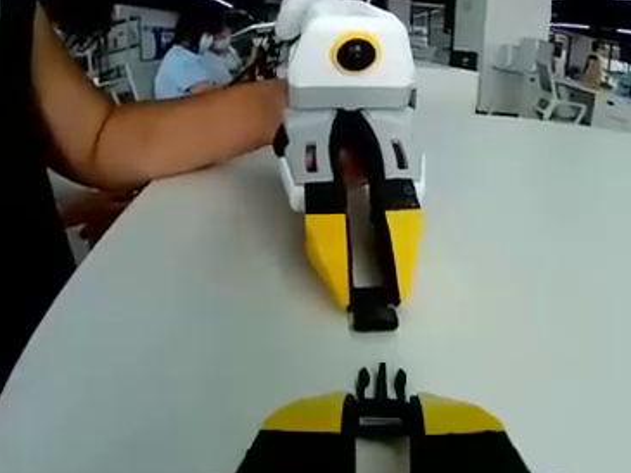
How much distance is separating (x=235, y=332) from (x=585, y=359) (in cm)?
17.5

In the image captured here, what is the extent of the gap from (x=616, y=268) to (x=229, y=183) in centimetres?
34.8

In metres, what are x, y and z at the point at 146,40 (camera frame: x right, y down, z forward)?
(-3.193, -3.418, 5.321)

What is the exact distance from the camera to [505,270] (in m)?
0.203

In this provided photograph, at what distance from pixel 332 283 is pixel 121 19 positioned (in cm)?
669.8

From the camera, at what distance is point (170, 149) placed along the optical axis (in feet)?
1.163

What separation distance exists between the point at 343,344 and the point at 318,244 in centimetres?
5.1

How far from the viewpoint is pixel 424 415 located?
9.2 cm

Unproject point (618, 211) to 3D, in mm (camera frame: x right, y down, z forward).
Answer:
(291, -26, 263)

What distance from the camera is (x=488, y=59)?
391.0cm

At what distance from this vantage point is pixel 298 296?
0.200 m

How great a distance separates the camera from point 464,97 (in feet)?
6.200

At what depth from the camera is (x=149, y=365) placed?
15.9 cm

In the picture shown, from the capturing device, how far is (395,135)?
0.216 metres

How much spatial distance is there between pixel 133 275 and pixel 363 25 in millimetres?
216

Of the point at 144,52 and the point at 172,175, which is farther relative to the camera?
the point at 144,52

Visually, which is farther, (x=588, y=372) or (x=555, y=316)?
(x=555, y=316)

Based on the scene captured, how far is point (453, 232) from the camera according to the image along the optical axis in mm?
250

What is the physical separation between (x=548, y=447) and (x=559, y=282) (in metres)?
0.119

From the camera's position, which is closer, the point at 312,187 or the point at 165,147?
the point at 312,187

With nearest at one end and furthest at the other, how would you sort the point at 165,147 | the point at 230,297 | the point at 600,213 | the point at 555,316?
the point at 555,316, the point at 230,297, the point at 600,213, the point at 165,147

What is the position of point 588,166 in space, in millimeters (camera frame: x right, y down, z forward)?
(361, -98, 381)

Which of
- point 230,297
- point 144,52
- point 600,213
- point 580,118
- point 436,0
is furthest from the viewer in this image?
point 144,52
